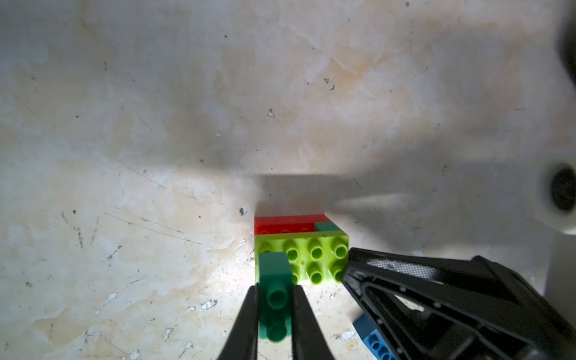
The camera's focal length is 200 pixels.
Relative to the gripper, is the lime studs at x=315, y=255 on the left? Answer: no
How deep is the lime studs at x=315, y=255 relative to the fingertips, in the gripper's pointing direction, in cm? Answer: 3.5 cm
